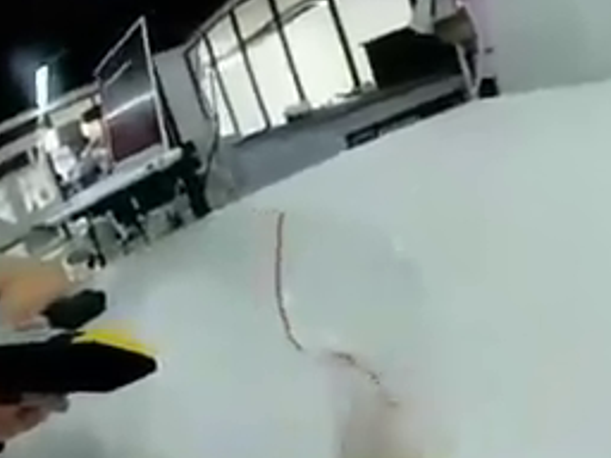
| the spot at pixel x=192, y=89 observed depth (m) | 5.7 |
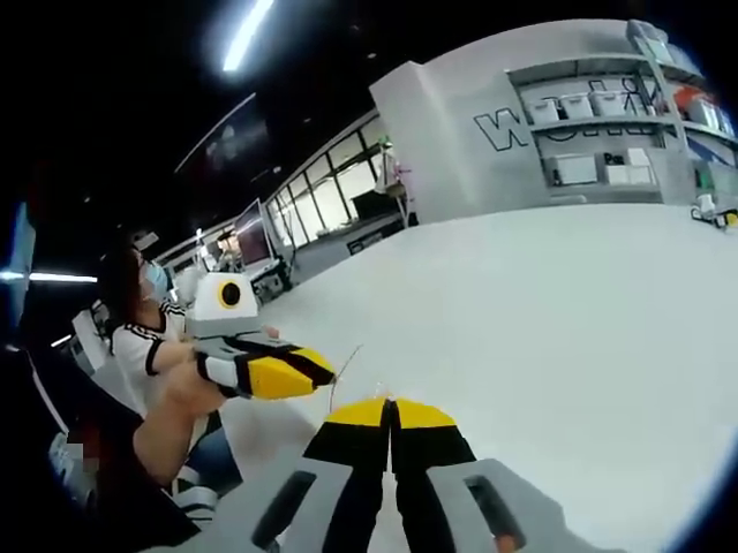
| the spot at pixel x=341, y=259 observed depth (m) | 2.7 |
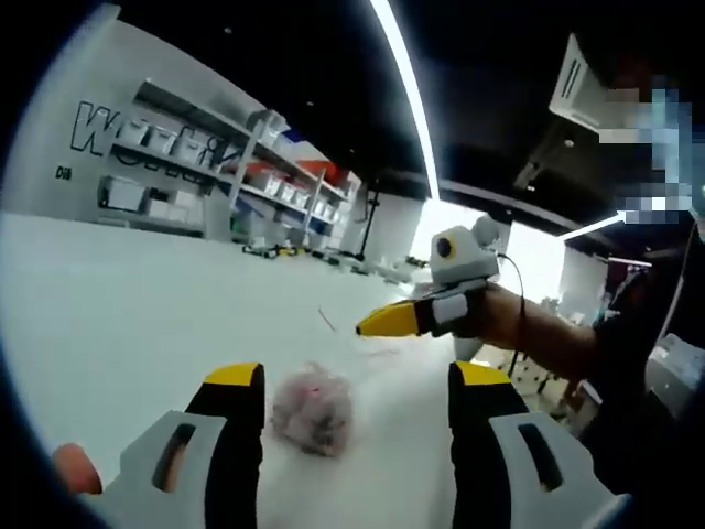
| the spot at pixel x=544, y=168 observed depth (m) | 2.6 |
